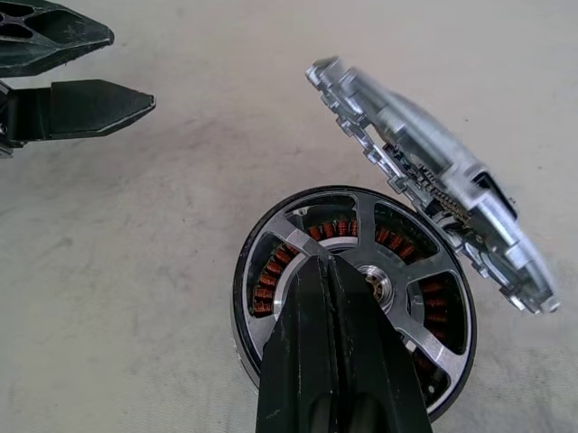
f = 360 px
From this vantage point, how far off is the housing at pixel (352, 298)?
3.0 inches.
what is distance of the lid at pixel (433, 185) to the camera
3.5 inches.
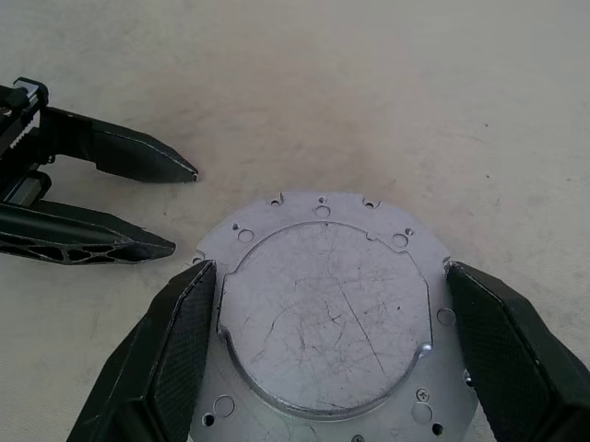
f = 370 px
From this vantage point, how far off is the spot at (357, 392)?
3.3 inches.
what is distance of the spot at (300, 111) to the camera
8.7 inches.
